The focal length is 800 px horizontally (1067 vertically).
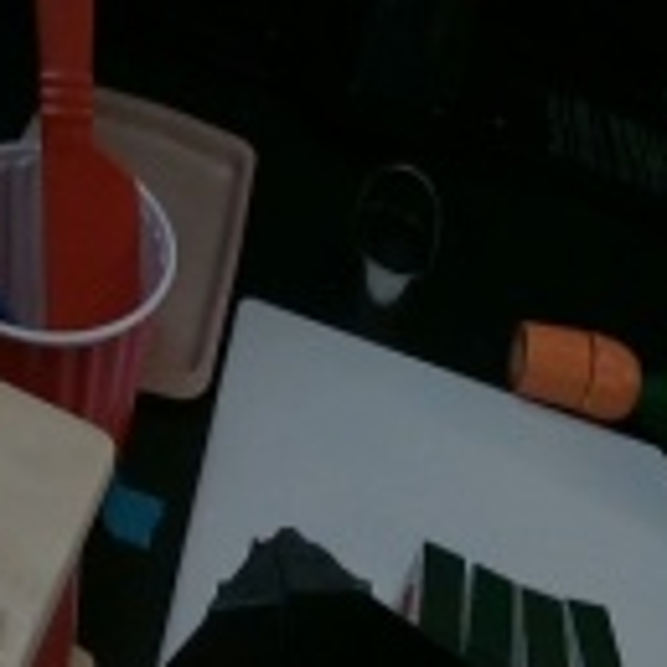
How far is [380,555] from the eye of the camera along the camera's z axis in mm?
381

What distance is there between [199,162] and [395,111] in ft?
0.54

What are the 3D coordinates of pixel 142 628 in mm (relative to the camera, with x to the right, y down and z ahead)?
(-80, 93, 322)

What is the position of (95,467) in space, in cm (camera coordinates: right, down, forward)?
(-7.2, 3.0, 23.4)

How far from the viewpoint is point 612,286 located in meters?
0.60

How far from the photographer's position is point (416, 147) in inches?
25.12

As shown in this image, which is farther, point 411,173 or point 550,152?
point 550,152

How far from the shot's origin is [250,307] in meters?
0.47

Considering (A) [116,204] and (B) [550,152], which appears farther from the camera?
(B) [550,152]

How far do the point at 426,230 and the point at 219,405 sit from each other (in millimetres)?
168

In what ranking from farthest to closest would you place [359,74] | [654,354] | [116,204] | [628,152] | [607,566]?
[628,152] > [359,74] > [654,354] > [607,566] > [116,204]

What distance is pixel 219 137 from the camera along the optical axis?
21.97 inches

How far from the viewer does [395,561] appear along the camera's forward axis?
38.3 centimetres

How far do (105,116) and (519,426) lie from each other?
1.032 feet

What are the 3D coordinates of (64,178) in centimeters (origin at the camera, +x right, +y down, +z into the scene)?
(-10.7, -4.6, 31.5)

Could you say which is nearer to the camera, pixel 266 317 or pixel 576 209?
pixel 266 317

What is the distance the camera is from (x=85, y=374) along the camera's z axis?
0.916 feet

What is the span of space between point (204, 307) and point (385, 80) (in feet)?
0.80

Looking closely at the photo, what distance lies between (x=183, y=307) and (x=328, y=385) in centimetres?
8.9

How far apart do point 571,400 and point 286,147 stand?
0.24 metres

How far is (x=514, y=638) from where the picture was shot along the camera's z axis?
12.74 inches

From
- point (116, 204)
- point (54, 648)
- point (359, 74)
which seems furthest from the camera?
point (359, 74)

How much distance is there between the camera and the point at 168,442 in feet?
1.28
